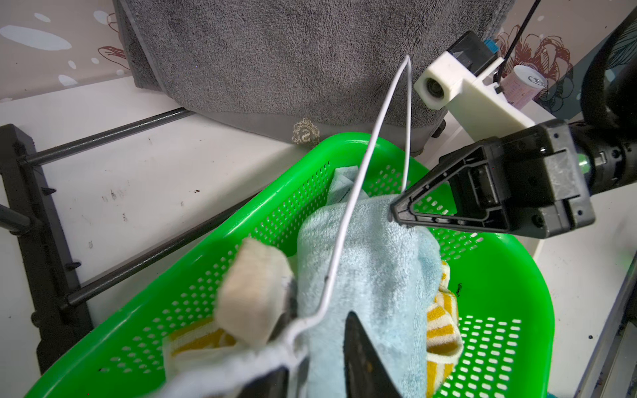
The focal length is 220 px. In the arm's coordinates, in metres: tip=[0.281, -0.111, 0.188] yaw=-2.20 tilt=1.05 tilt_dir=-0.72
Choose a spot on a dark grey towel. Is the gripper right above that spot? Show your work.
Dark grey towel: pixel (286, 69)
Where the gripper would land: (291, 337)
Offset right in the picture ~ -0.029 m
Offset up in the picture ~ 0.264 m
Picture right, in the arm's axes = (cos(yaw), sin(yaw)) = (cos(-2.20), sin(-2.20)) = (-0.589, -0.808)
Picture up, in the arm's axes = (-sin(yaw), cos(yaw)) = (0.808, -0.589)
Move = offset right * picture right + offset up * picture up = -0.029 * (-0.589, -0.808) + 0.264 * (0.808, -0.589) = (0.230, -0.132) m
Target = tip + move = (0.281, -0.111) + (0.230, -0.132) = (0.511, -0.243) m
Length of the move = sqrt(0.230**2 + (-0.132)**2) = 0.265 m
Lined up (within 0.02 m)? 0.265 >= 0.02, so no
